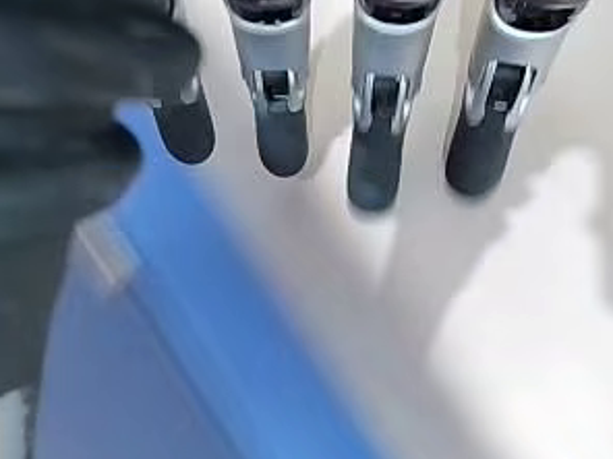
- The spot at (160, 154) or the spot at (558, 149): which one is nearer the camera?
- The spot at (558, 149)
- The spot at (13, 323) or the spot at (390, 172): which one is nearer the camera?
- The spot at (13, 323)
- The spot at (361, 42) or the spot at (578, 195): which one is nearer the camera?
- The spot at (361, 42)
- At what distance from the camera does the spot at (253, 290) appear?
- 14.9 cm
